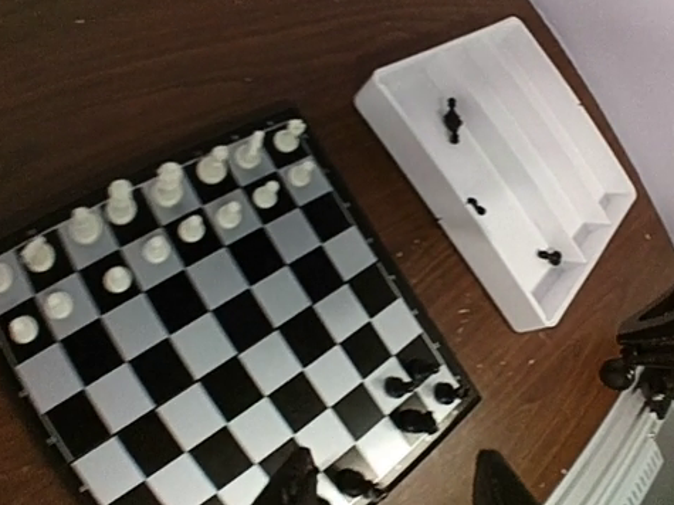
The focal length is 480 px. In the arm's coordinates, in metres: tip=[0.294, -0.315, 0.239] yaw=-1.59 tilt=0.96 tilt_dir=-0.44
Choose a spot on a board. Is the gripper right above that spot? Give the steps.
Board: pixel (251, 345)
Going straight down, the gripper lands at: (221, 431)
Gap right in the picture ≈ 0.016 m
Gap up in the picture ≈ 0.057 m
Picture right, in the arm's axes = (cos(yaw), sin(yaw)) = (cos(-1.59), sin(-1.59)) = (-0.019, -1.000)
Picture up, in the arm's axes = (-sin(yaw), cos(yaw)) = (1.000, -0.019)
Move = gap right × picture right + gap up × picture up = 0.016 × (-0.019, -1.000) + 0.057 × (1.000, -0.019) = (0.057, -0.017) m
New position = tip + move = (0.294, -0.315) + (0.057, -0.017) = (0.351, -0.332) m
Distance to move = √(0.057² + (-0.017)²) = 0.059 m
Lined up (within 0.02 m)? 0.059 ≥ 0.02, so no
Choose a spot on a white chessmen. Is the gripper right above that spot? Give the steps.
White chessmen: pixel (285, 139)
Going straight down, the gripper lands at: (221, 431)
Gap right in the picture ≈ 0.021 m
Gap up in the picture ≈ 0.207 m
Picture right, in the arm's axes = (cos(yaw), sin(yaw)) = (cos(-1.59), sin(-1.59)) = (-0.019, -1.000)
Picture up, in the arm's axes = (-sin(yaw), cos(yaw)) = (1.000, -0.019)
Move = gap right × picture right + gap up × picture up = 0.021 × (-0.019, -1.000) + 0.207 × (1.000, -0.019) = (0.207, -0.025) m
New position = tip + move = (0.294, -0.315) + (0.207, -0.025) = (0.501, -0.340) m
Distance to move = √(0.207² + (-0.025)²) = 0.209 m
Lined up (within 0.02 m)? 0.209 ≥ 0.02, so no
